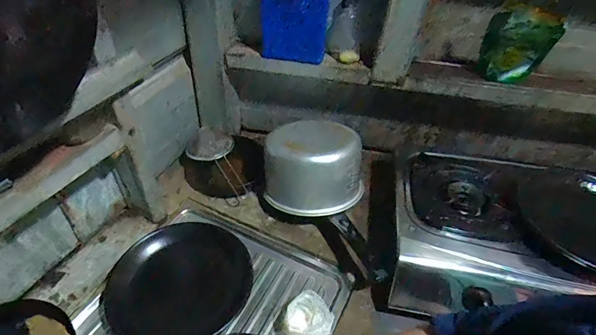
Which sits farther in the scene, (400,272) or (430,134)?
(430,134)

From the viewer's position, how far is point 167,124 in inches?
31.79

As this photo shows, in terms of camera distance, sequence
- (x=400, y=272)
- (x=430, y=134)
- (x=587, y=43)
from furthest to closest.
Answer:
(x=430, y=134) > (x=587, y=43) > (x=400, y=272)

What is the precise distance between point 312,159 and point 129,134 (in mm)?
336

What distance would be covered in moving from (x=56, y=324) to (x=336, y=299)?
466 mm

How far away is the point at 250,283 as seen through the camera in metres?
0.693

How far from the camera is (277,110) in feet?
2.973

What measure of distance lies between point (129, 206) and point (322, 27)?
56.0 cm

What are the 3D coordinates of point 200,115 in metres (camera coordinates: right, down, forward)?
(-0.233, -0.125, 0.858)

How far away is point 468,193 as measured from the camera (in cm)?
74.7

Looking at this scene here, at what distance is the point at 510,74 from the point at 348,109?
0.329m

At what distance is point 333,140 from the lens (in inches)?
33.67

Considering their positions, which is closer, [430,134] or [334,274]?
[334,274]

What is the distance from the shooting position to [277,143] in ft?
2.372

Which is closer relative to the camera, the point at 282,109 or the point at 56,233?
the point at 56,233

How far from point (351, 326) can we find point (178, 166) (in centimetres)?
52.1

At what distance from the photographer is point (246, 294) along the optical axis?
67.7cm

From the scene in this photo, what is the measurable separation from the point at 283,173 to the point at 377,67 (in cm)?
29.0

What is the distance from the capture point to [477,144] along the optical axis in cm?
90.4

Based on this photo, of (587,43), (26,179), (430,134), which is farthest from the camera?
(430,134)

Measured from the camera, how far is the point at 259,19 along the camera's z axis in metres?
0.746

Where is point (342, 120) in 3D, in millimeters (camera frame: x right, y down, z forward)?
(109, -114, 878)

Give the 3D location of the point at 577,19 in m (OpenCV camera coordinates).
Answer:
(0.484, -0.256, 0.639)
